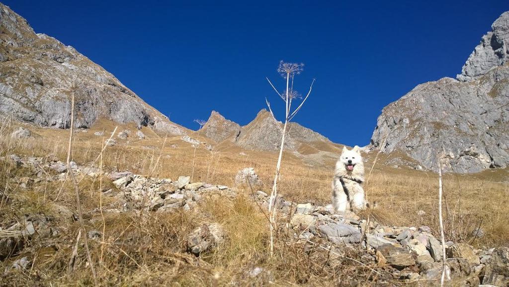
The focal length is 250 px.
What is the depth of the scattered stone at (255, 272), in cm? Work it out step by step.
Endpoints: (248, 275), (262, 268)
True size ≈ 16.5 cm
Size in the image = √((262 − 248)² + (275 − 268)²) = 16 px
Depth = focal length × true size ÷ size in the image = 250 × 16.5 ÷ 16 = 257.8 cm
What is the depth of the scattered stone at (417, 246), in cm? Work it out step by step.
Endpoints: (410, 239), (429, 255)
True size ≈ 40.6 cm
Size in the image = √((429 − 410)² + (255 − 239)²) = 25 px
Depth = focal length × true size ÷ size in the image = 250 × 40.6 ÷ 25 = 406.0 cm
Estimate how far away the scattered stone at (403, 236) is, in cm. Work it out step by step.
Endpoints: (395, 238), (411, 232)
True size ≈ 29.5 cm
Size in the image = √((411 − 395)² + (238 − 232)²) = 17 px
Depth = focal length × true size ÷ size in the image = 250 × 29.5 ÷ 17 = 433.8 cm
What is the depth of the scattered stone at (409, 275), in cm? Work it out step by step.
Endpoints: (399, 274), (419, 275)
True size ≈ 25.7 cm
Size in the image = √((419 − 399)² + (275 − 274)²) = 20 px
Depth = focal length × true size ÷ size in the image = 250 × 25.7 ÷ 20 = 321.2 cm
